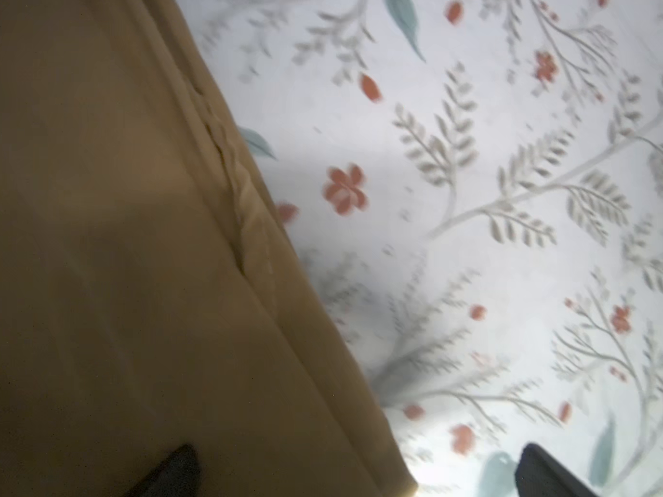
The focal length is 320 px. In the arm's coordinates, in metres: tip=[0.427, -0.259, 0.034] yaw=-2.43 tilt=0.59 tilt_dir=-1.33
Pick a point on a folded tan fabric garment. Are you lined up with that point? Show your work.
Folded tan fabric garment: pixel (44, 240)
Going straight down, the gripper lands at: (337, 438)
Offset right in the picture ≈ -0.080 m
Offset up in the picture ≈ 0.060 m
Picture right, in the arm's axes = (cos(yaw), sin(yaw)) = (cos(-2.43), sin(-2.43)) = (-0.757, -0.653)
Picture up, in the arm's axes = (-sin(yaw), cos(yaw)) = (0.653, -0.757)
Move = offset right * picture right + offset up * picture up = -0.080 * (-0.757, -0.653) + 0.060 * (0.653, -0.757) = (0.100, 0.007) m
Goal = tip + move = (0.427, -0.259) + (0.100, 0.007) = (0.527, -0.252) m
Distance to move = sqrt(0.100^2 + 0.007^2) = 0.100 m
Lined up (within 0.02 m)? 0.100 >= 0.02, so no
